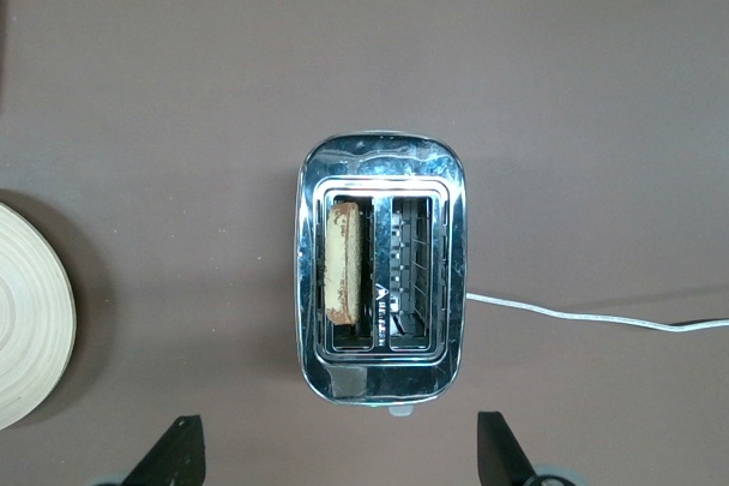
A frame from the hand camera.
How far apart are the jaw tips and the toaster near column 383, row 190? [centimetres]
It measures 27 centimetres.

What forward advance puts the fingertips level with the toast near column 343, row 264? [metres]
Close to 0.24 metres.

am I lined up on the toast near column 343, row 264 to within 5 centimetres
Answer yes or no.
Yes

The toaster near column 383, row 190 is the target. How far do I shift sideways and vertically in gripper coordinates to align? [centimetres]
Go 2 centimetres right and 9 centimetres up.

